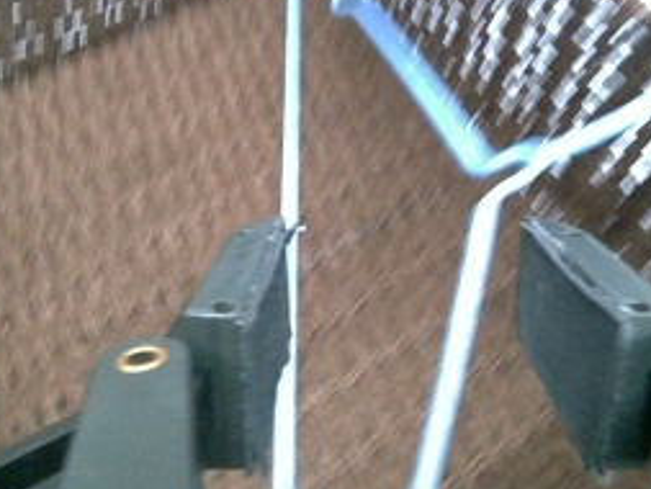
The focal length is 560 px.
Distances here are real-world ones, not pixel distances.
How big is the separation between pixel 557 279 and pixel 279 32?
0.260 m

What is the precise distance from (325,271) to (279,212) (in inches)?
1.45

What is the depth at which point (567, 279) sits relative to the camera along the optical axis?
0.271ft

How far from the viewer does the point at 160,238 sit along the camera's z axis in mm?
258

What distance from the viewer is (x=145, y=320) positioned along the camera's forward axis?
0.796 ft

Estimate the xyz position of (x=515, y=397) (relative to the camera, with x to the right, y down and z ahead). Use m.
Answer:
(0.075, 0.060, 0.219)

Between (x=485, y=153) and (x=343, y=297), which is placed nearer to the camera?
(x=343, y=297)

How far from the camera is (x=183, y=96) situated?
292mm

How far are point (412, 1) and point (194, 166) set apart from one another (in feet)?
0.439

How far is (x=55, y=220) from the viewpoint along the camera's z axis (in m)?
0.266

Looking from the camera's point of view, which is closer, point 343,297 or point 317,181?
point 343,297

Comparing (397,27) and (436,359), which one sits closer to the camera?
(436,359)

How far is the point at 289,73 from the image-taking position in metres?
0.294

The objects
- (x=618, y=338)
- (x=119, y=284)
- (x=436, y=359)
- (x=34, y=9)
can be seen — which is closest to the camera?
(x=618, y=338)

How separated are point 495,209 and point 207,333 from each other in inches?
8.10

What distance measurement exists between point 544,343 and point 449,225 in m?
0.163

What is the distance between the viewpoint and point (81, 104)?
0.295 m

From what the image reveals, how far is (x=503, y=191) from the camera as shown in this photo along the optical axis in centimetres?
25.7

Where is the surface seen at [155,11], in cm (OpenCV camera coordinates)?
(-9.6, -13.2, 31.4)

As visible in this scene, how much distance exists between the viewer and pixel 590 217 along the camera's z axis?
22.9 cm

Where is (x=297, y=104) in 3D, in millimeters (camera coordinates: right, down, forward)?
(-14, -72, 285)

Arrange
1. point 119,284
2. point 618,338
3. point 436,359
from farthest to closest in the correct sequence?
point 119,284 → point 436,359 → point 618,338

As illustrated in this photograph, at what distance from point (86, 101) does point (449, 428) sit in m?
0.241
